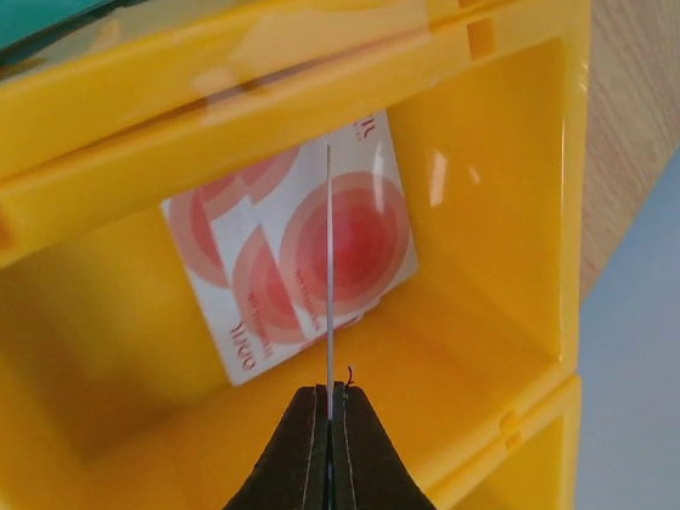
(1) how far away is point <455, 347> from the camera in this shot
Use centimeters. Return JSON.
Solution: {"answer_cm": 16.6}
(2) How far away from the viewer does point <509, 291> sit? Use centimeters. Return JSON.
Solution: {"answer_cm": 15.6}
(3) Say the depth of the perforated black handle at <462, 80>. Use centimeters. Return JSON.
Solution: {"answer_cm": null}
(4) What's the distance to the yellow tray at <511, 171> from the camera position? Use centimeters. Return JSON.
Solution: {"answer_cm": 13.3}
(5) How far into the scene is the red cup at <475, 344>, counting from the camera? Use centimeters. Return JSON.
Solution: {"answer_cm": null}
